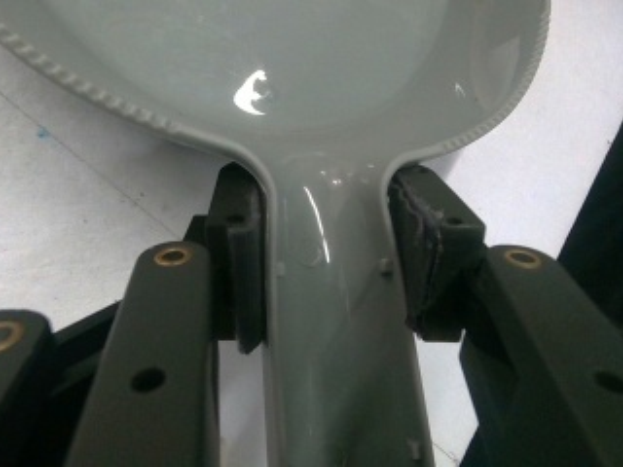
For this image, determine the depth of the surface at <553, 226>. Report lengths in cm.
16.8
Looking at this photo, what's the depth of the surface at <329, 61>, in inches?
5.1
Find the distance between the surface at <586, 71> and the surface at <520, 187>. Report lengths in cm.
7.5
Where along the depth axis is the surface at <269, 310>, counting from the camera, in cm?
8.4
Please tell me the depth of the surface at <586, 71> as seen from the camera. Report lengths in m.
0.192
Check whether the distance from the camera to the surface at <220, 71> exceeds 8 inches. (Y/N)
N
